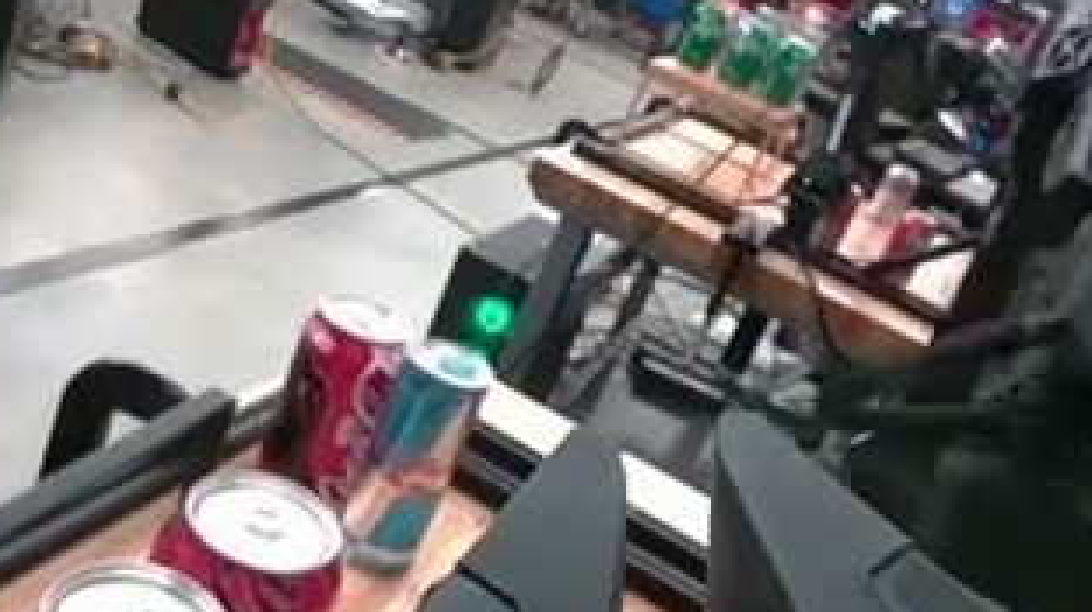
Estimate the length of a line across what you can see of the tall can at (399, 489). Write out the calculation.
True size: about 14.1 cm
Edges: (367, 567), (458, 347)
Size in the image = sqrt((458 - 367)^2 + (567 - 347)^2) = 238 px
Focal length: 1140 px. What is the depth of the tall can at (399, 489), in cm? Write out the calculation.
Depth = focal length * true size / size in the image = 1140 * 14.1 / 238 = 67.5 cm
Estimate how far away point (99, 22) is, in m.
4.563
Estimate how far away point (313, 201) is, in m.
3.747
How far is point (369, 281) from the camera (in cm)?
333.4
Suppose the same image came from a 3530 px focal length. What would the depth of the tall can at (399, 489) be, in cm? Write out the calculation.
Depth = focal length * true size / size in the image = 3530 * 14.1 / 238 = 209.1 cm
